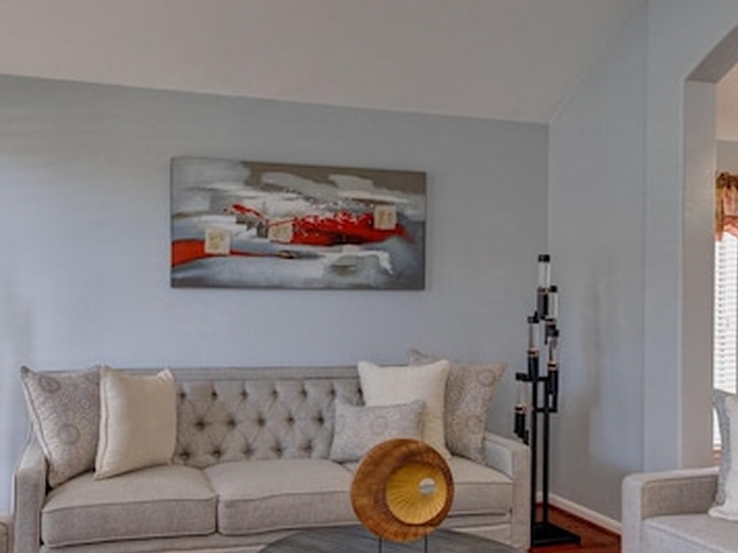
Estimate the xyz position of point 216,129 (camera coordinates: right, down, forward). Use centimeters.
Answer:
(-82, -78, 393)

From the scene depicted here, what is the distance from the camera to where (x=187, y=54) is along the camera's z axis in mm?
3683

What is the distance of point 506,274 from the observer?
4.53 metres

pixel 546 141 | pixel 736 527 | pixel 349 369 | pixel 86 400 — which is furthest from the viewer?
pixel 546 141

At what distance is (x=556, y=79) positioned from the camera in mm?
4360

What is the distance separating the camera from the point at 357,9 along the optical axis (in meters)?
3.66

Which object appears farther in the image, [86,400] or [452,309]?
[452,309]

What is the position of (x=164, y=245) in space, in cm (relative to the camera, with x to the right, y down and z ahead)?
(-107, -16, 380)

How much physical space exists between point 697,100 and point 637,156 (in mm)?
410

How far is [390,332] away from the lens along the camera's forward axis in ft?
14.0

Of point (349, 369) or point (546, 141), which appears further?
point (546, 141)

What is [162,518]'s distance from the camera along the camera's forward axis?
110 inches

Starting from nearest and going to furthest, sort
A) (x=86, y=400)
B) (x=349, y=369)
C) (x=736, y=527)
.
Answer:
(x=736, y=527) → (x=86, y=400) → (x=349, y=369)

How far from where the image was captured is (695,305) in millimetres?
3527

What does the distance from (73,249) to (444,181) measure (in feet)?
6.95

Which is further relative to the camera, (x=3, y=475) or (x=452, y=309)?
(x=452, y=309)

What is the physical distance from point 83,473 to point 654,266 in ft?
9.13

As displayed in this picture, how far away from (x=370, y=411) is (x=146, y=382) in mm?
1041

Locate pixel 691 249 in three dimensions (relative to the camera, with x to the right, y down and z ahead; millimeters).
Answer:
(1437, -115, 3528)

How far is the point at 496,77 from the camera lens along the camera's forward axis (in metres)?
4.25

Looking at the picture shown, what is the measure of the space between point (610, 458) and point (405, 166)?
1.94m

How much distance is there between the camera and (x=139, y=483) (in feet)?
9.53

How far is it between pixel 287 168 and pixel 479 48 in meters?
1.20
